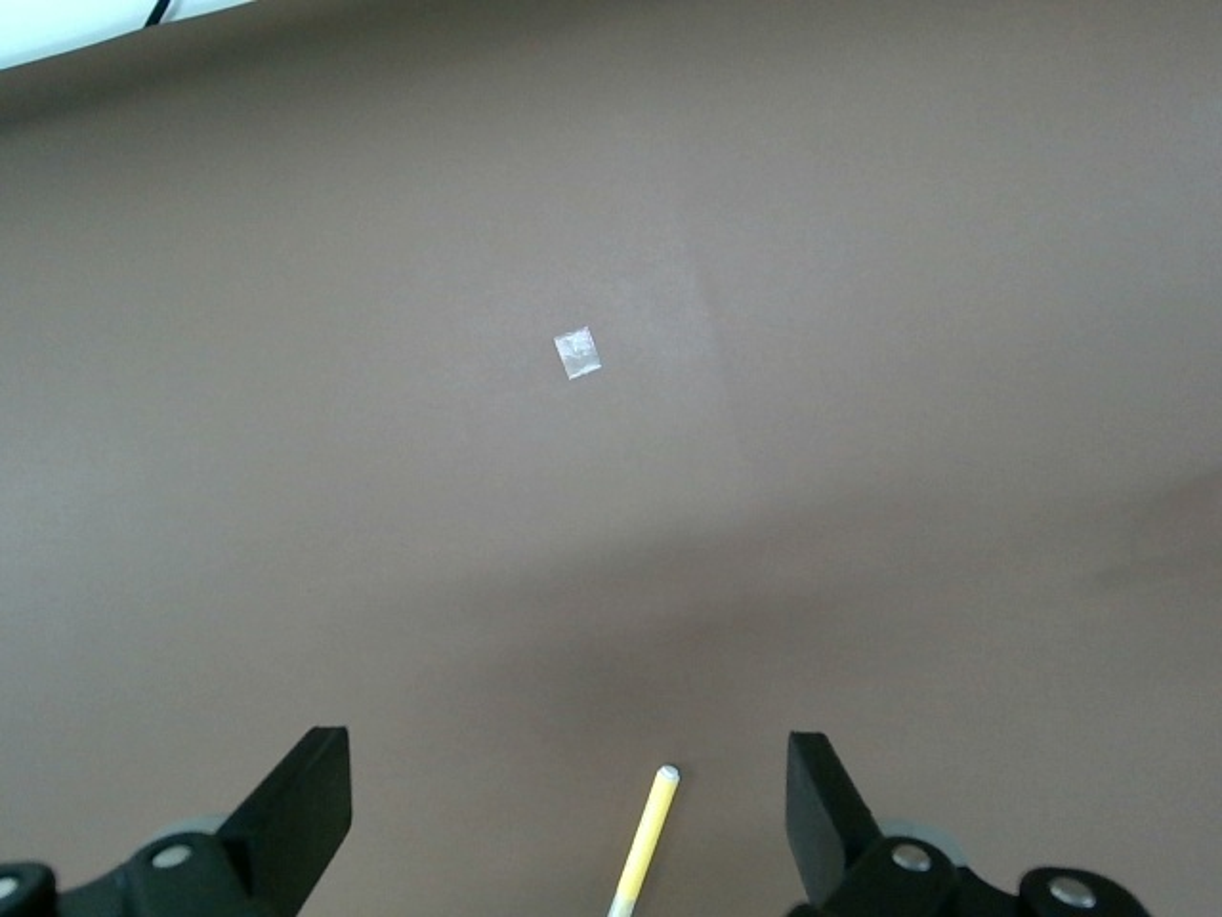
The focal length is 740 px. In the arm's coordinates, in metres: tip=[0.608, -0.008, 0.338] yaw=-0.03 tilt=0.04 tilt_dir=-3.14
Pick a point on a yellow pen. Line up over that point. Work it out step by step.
Yellow pen: at (646, 841)
Where the gripper would land: (625, 512)
Offset right in the image: about 0.011 m
Offset up in the image: about -0.231 m
Image right, in the arm's axes = (cos(yaw), sin(yaw)) = (cos(-0.03), sin(-0.03)) = (1.000, -0.030)
Image up, in the arm's axes = (-sin(yaw), cos(yaw)) = (0.030, 1.000)
Move = offset right * image right + offset up * image up = 0.011 * (1.000, -0.030) + (-0.231) * (0.030, 1.000) = (0.004, -0.231) m
New position = tip + move = (0.608, -0.008) + (0.004, -0.231) = (0.612, -0.239) m
Distance to move = sqrt(0.004^2 + (-0.231)^2) = 0.231 m
Already lined up (within 0.02 m)? 0.231 >= 0.02, so no
